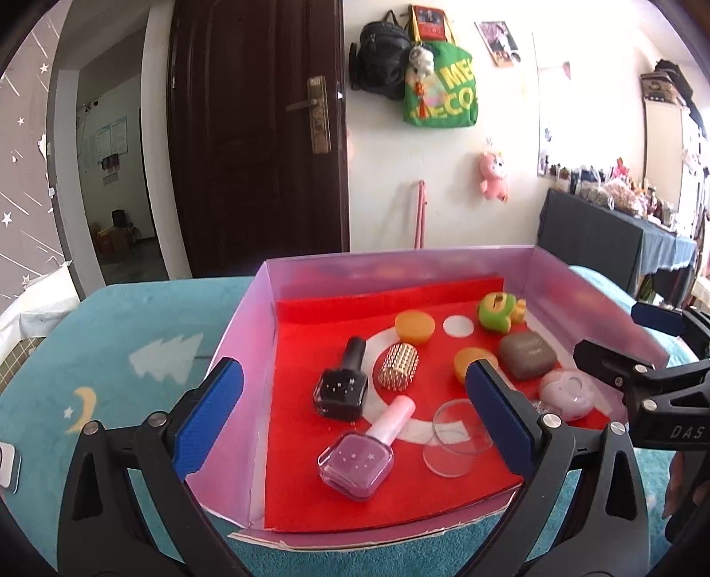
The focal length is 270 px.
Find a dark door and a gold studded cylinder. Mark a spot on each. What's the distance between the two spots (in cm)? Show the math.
Dark door: pixel (252, 132), depth ~ 81.0 cm
Gold studded cylinder: pixel (398, 367), depth ~ 18.9 cm
Offset in the image plane ~ 69.9 cm
Depth offset = 81.0 - 18.9 = 62.1 cm
Distance = sqrt(offset in the image plane**2 + depth offset**2) = sqrt(69.9**2 + 62.1**2) = 93.5 cm
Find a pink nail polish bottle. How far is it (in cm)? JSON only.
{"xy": [359, 457], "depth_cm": 12.7}
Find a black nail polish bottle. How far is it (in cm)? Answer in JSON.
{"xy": [339, 386], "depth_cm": 18.0}
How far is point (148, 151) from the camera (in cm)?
96.3
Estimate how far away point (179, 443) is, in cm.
5.5
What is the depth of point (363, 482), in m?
0.114
